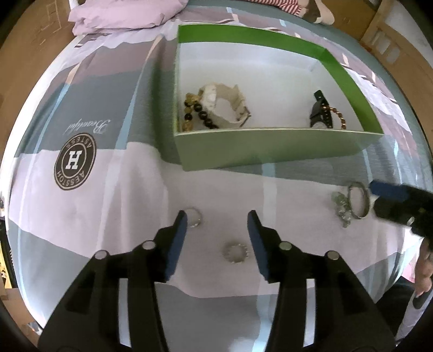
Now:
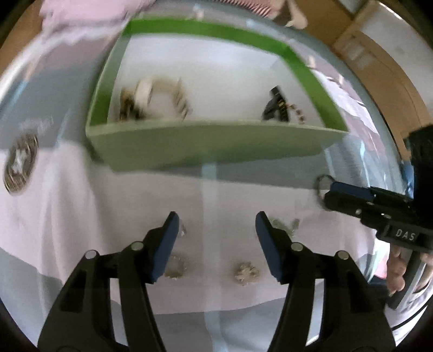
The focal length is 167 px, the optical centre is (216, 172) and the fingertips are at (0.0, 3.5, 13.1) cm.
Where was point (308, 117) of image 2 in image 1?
[347, 119]
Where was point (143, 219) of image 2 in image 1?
[211, 212]
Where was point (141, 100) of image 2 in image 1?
[208, 105]
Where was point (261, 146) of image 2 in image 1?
[313, 147]
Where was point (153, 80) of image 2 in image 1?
[216, 87]
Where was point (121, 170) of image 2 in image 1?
[192, 169]
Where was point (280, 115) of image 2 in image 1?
[324, 118]
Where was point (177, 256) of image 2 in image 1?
[242, 244]
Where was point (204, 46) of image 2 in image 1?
[249, 52]
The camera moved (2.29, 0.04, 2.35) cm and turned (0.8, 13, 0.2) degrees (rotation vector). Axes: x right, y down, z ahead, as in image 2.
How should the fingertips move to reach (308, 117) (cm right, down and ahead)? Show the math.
In image 1: (347, 119)
Lens distortion: too large to triangulate
Depth by eye ≈ 23.1 cm
Right of the camera ≈ 14.9 cm
Down from the camera ≈ -9.0 cm
Offset = (right, down, depth) - fingertips = (14.9, -9.0, 23.1) - (0.0, 3.5, 13.1) = (14.9, -12.5, 10.0) cm
Between the fingers? no
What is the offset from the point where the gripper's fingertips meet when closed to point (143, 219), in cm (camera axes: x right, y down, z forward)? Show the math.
In image 1: (211, 212)
Lens distortion: too large to triangulate
Depth by eye ≈ 12.8 cm
Right of the camera ≈ -6.3 cm
Down from the camera ≈ 4.0 cm
Offset = (right, down, depth) - fingertips = (-6.3, 4.0, 12.8) - (0.0, 3.5, 13.1) = (-6.3, 0.5, -0.3) cm
Between the fingers? no
